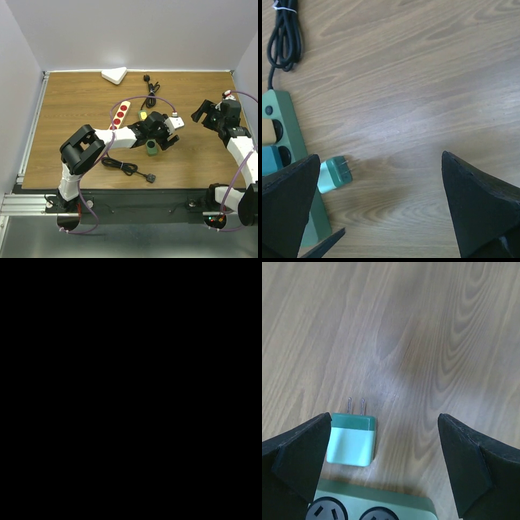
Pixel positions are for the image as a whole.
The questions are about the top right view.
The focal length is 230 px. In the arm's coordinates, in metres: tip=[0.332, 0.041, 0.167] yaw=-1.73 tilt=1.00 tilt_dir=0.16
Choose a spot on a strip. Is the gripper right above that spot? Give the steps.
Strip: pixel (290, 135)
Spot straight below the gripper: (434, 149)
Gap right in the image ≈ -0.218 m
Gap up in the image ≈ 0.020 m
Image right, in the arm's axes = (cos(yaw), sin(yaw)) = (cos(-1.73), sin(-1.73)) = (-0.159, -0.987)
Image up, in the arm's axes = (-sin(yaw), cos(yaw)) = (0.987, -0.159)
Move = gap right · image right + gap up · image up = -0.218 · (-0.159, -0.987) + 0.020 · (0.987, -0.159) = (0.054, 0.212) m
Target = tip + move = (0.332, 0.041) + (0.054, 0.212) = (0.386, 0.253) m
Distance to move = √(0.054² + 0.212²) = 0.219 m
Lined up (within 0.02 m)? 0.219 ≥ 0.02, so no
